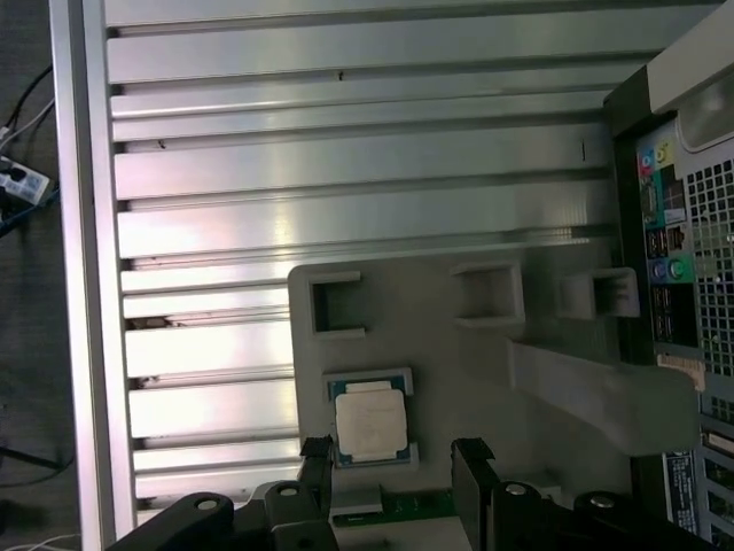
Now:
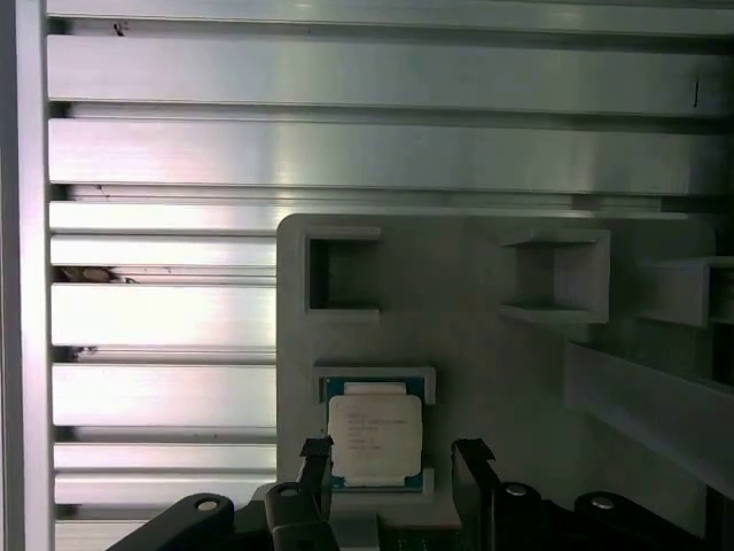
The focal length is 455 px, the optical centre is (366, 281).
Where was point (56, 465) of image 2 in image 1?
[136, 468]
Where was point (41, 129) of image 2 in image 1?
[113, 220]
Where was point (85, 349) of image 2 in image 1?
[150, 379]
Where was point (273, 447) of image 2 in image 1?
[297, 440]
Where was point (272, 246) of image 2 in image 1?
[285, 290]
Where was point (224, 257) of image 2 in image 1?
[249, 301]
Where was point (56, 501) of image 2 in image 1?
[137, 496]
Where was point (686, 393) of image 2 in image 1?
[565, 364]
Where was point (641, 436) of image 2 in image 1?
[552, 399]
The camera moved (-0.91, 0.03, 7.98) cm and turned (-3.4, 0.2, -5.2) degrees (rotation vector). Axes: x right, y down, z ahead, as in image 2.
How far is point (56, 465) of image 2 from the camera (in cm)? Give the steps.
Same point in image 1: (136, 468)
Lens distortion: small
Without the rotation = (136, 468) rotated by (3.4, -0.2, 5.2) degrees = (124, 416)
Disparity in x = 124 − 56 = 68 px
Pixels from centre = 124 − 366 = -242 px
Depth = (focal length × move right − pixels from centre × move ahead) ÷ disparity = (455 × (-0.91) − (-242) × 7.98) ÷ 68 = (-414.05 − (-1931.16)) ÷ 68 = 1517.11 ÷ 68 = 22.3 cm
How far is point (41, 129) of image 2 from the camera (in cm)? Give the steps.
Same point in image 1: (113, 220)
Lens distortion: small
Without the rotation = (113, 220) rotated by (3.4, -0.2, 5.2) degrees = (116, 169)
Disparity in x = 116 − 41 = 75 px
Pixels from centre = 116 − 366 = -250 px
Depth = (focal length × move right − pixels from centre × move ahead) ÷ disparity = (455 × (-0.91) − (-250) × 7.98) ÷ 75 = (-414.05 − (-1995)) ÷ 75 = 1580.95 ÷ 75 = 21.1 cm
